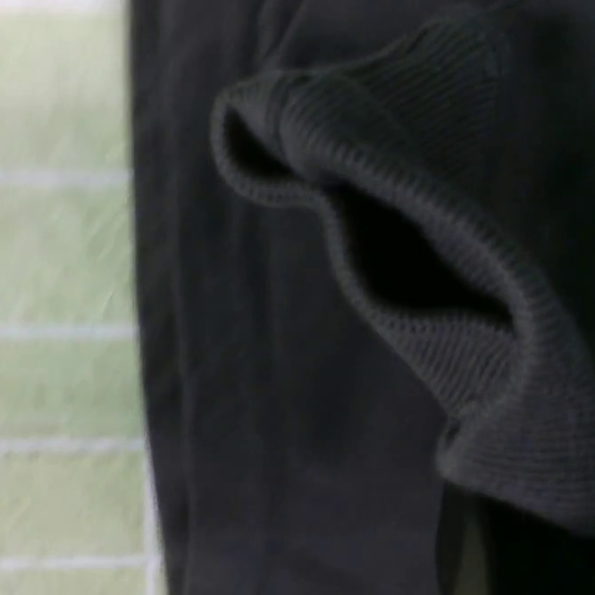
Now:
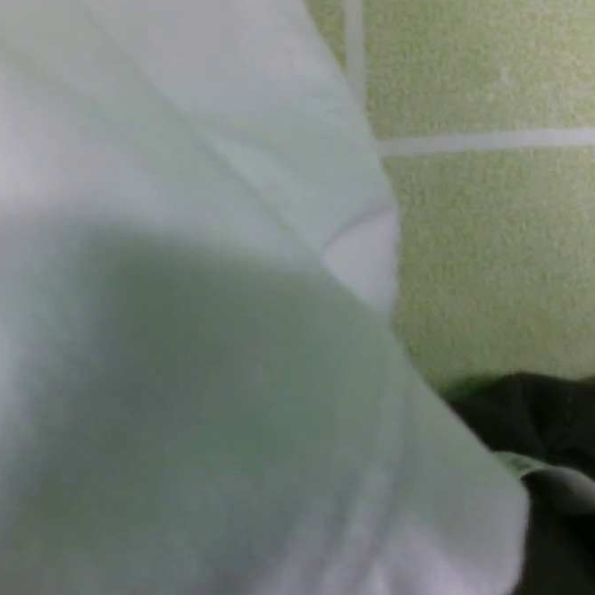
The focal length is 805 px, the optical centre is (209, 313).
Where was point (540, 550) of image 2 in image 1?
on the gripper
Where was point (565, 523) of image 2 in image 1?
on the gripper
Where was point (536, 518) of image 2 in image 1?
on the gripper
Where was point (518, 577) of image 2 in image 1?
on the gripper
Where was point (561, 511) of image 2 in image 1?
on the gripper
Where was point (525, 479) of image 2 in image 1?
on the gripper
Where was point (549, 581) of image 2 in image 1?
on the gripper
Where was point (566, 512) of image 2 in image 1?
on the gripper
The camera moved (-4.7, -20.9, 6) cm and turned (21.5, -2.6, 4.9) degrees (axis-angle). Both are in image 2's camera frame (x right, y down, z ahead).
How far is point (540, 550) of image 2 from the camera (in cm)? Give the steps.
In image 1: it moves with the camera, so can't triangulate
Depth by eye: about 9.2 cm
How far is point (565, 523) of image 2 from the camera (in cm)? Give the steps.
In image 1: it moves with the camera, so can't triangulate
Depth by eye: about 9.8 cm
